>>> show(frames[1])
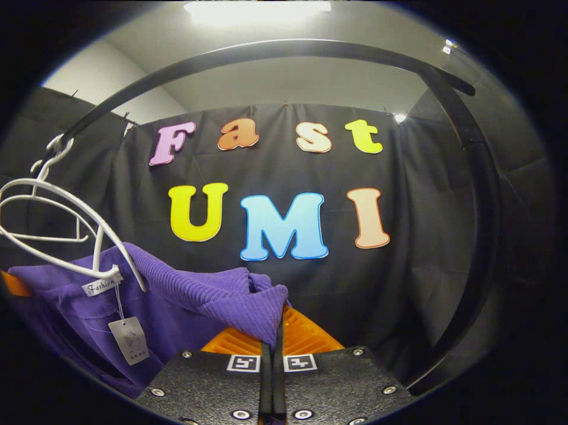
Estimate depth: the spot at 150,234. 77 cm.
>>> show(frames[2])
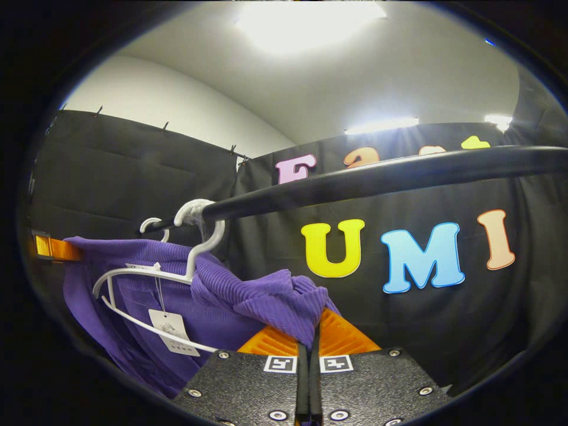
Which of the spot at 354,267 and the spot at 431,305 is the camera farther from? The spot at 354,267.
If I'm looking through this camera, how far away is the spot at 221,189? 130 cm.
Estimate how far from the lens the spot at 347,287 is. 73 cm.
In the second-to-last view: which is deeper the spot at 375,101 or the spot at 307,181 The spot at 375,101.
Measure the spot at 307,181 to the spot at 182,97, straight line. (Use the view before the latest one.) 255 cm.
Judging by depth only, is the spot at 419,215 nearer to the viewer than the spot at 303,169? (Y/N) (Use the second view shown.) Y.
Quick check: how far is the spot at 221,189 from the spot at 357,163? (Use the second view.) 93 cm.
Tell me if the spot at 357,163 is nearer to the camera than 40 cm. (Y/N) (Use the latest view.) N.
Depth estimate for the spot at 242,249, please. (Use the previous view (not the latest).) 74 cm.
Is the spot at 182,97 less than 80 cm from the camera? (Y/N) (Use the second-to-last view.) N.
